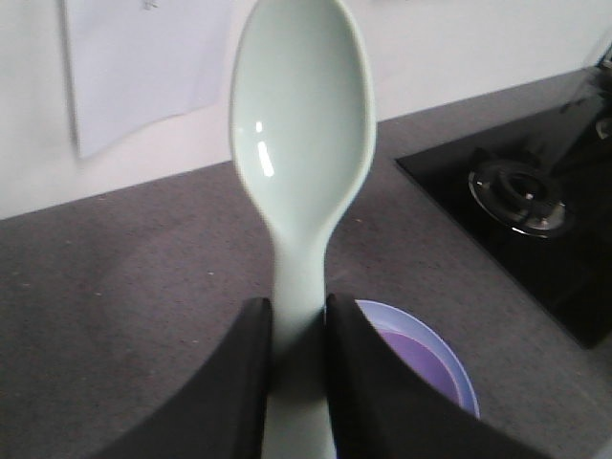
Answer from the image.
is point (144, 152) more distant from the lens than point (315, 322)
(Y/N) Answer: Y
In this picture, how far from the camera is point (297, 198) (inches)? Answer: 5.0 in
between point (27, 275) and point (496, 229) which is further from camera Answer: point (496, 229)
